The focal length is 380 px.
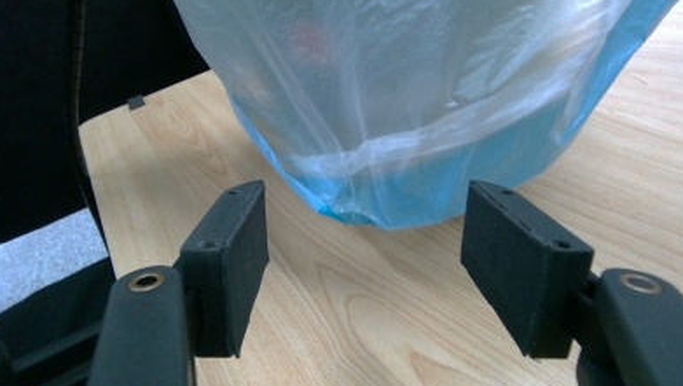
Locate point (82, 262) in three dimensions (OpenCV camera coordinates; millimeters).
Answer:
(-903, 244, 1301)

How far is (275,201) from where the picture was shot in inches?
10.47

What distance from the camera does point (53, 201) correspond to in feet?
3.790

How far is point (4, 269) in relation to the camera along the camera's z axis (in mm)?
1345

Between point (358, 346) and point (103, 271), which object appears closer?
point (358, 346)

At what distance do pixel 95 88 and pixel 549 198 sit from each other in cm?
118.5

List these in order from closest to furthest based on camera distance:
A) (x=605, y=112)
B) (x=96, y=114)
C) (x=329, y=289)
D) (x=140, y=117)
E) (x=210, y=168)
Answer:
(x=329, y=289) → (x=605, y=112) → (x=210, y=168) → (x=140, y=117) → (x=96, y=114)

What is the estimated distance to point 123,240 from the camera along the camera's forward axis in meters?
0.266

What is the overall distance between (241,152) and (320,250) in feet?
0.502

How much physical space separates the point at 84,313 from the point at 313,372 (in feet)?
0.759

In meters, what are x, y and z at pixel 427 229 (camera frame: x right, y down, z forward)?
(0.048, 0.021, 0.217)

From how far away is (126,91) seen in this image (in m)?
1.079

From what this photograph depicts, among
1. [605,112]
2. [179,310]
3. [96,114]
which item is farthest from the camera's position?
[96,114]

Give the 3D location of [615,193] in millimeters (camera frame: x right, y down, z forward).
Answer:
(150, 0, 210)

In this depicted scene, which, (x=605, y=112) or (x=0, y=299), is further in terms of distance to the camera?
(x=0, y=299)

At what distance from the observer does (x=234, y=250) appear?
76mm

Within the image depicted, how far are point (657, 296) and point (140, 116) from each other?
0.512 meters

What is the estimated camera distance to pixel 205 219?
0.084m

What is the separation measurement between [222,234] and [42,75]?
1.221m

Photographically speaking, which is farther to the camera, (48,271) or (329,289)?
(48,271)

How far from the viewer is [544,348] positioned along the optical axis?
0.076 metres

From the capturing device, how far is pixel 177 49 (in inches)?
43.58

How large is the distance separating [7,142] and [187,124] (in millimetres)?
959
